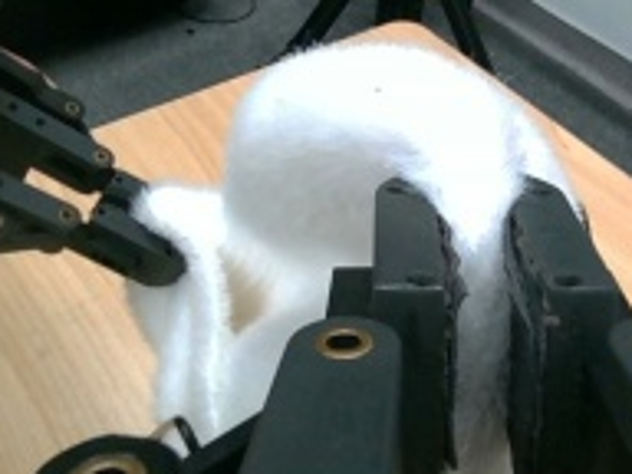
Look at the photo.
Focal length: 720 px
Relative to the camera, point (93,360) sits at a depth of 16.5 in.
Along the camera's viewing axis, point (311,4) is 71.7 in out.
Relative to point (459,245), point (1,291) is further back by 14.0 in.
